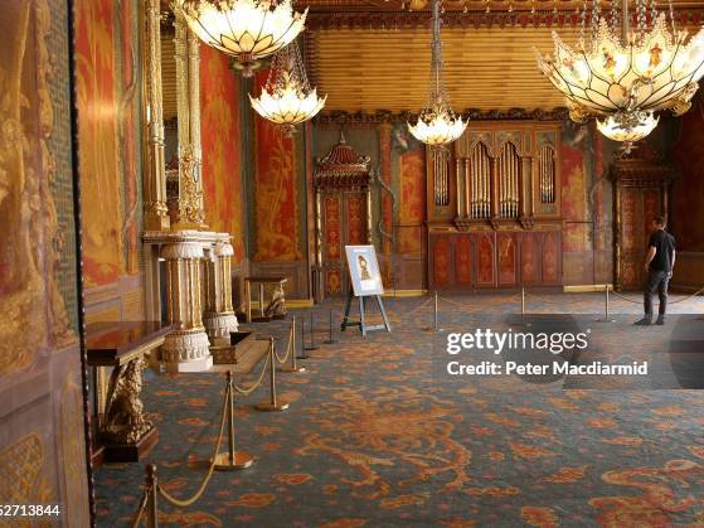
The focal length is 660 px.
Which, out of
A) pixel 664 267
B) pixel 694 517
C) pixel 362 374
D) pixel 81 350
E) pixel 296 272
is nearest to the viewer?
pixel 81 350

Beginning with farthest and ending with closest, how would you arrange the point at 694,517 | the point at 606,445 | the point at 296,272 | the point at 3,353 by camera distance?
the point at 296,272, the point at 606,445, the point at 694,517, the point at 3,353

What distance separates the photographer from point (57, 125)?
214 centimetres

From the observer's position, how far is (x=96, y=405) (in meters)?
4.83

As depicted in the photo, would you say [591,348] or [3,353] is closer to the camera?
[3,353]

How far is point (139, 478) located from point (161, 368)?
129 inches

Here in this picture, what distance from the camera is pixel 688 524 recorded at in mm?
3078

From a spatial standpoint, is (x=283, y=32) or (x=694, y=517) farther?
(x=283, y=32)

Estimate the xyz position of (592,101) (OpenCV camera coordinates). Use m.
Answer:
(2.27, -1.54, 6.23)

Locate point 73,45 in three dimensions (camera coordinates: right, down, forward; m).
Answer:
(-0.94, -0.73, 2.25)

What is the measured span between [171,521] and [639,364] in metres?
5.27

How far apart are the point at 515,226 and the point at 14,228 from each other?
48.1 ft

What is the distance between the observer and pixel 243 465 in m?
4.02

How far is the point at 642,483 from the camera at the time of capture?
3623mm

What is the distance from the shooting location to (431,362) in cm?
733

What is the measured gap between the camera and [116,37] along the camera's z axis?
6401mm

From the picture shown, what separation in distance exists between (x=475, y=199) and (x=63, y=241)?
1416 centimetres

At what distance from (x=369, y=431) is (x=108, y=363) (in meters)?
1.90

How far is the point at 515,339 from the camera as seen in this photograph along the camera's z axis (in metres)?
8.81

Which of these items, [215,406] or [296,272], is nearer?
[215,406]

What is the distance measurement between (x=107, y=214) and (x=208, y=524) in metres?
3.56

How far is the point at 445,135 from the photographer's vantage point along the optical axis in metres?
12.1

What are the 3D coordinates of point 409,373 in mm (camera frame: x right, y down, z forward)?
(592, 1119, 6765)
